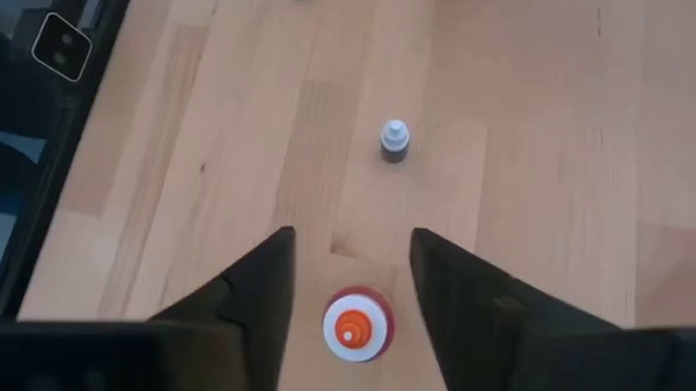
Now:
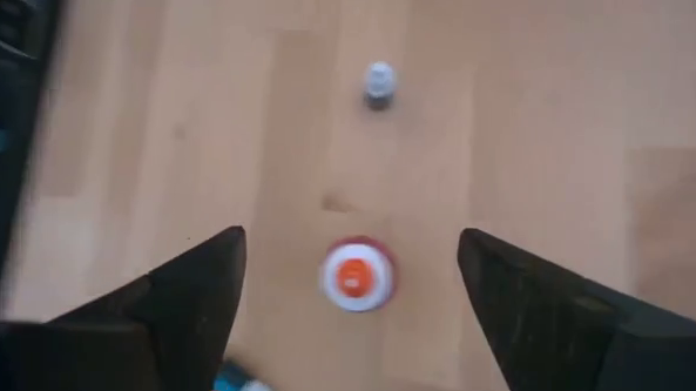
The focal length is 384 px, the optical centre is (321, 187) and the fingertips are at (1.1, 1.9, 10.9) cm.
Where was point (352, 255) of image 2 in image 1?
[352, 306]
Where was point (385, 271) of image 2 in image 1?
[380, 324]
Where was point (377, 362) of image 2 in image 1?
out of view
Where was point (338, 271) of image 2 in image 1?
[338, 322]
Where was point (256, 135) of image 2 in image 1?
[274, 175]
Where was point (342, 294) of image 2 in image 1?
[340, 344]
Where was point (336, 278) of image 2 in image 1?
[336, 329]
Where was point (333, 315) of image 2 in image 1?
[333, 365]
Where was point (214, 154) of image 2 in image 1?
[232, 189]
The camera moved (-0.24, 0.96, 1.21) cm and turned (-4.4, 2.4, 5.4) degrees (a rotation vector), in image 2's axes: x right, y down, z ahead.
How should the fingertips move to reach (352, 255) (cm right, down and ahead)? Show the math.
Match in image 1: (352, 306)
Lens distortion: small
Without the rotation = (352, 306) rotated by (4.4, -2.4, -5.4) degrees = (345, 272)
Disparity in y = 272 - 255 = 17 px
Pixels from centre = 272 - 187 = 85 px
Depth = (focal length * move down - pixels from centre * move ahead) / disparity = (384 * 0.96 - 85 * 1.21) / 17 = (368.64 - 102.85) / 17 = 265.79 / 17 = 15.6 cm
Right of the camera = (x - centre x) * depth / focal length = (352 - 321) * 15.6 / 384 = 1.3 cm
Down from the camera = (y - centre y) * depth / focal length = (255 - 187) * 15.6 / 384 = 2.8 cm
From the fingertips = (right, down, depth) - fingertips = (1.3, 2.8, 15.6) - (1.1, 1.9, 10.9) = (0.2, 0.9, 4.7) cm
If I closed now, would that point be between the fingertips? no
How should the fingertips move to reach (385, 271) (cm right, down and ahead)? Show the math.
Match in image 1: (380, 324)
Lens distortion: small
Without the rotation = (380, 324) rotated by (4.4, -2.4, -5.4) degrees = (373, 286)
Disparity in y = 286 - 271 = 15 px
Pixels from centre = 286 - 187 = 99 px
Depth = (focal length * move down - pixels from centre * move ahead) / disparity = (384 * 0.96 - 99 * 1.21) / 15 = (368.64 - 119.79) / 15 = 248.85 / 15 = 16.6 cm
Right of the camera = (x - centre x) * depth / focal length = (385 - 321) * 16.6 / 384 = 2.8 cm
Down from the camera = (y - centre y) * depth / focal length = (271 - 187) * 16.6 / 384 = 3.6 cm
From the fingertips = (right, down, depth) - fingertips = (2.8, 3.6, 16.6) - (1.1, 1.9, 10.9) = (1.7, 1.7, 5.7) cm
If I closed now, would that point be between the fingertips? no
